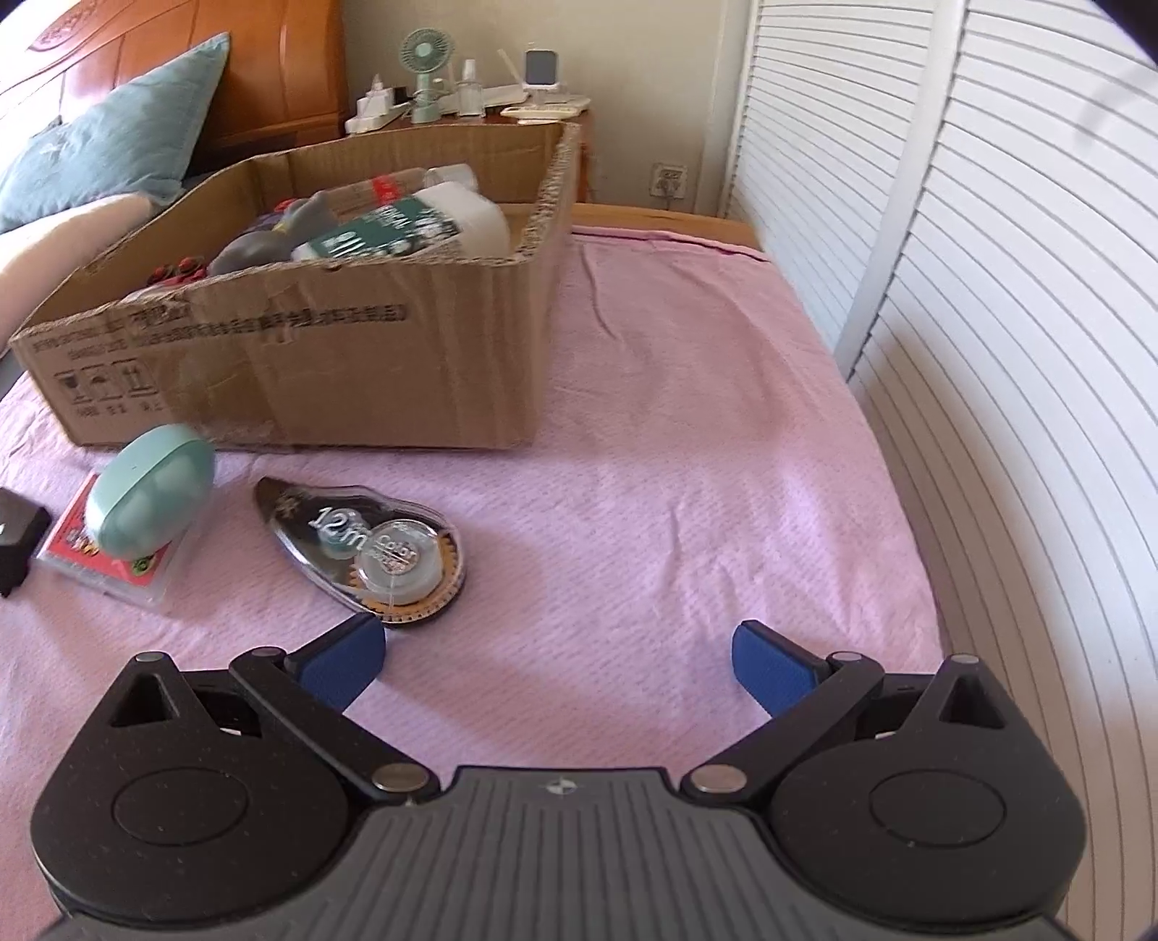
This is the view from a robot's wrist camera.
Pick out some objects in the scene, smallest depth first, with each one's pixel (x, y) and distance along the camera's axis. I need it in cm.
1. black plastic object: [237, 803], 4.5 cm
2. mint green oval object: [147, 496], 14.2 cm
3. cardboard box: [442, 353], 15.7 cm
4. green and white container: [447, 219], 19.6 cm
5. gray toy: [305, 220], 21.6 cm
6. green fan: [425, 51], 73.7 cm
7. clear plastic bottle: [470, 96], 83.0 cm

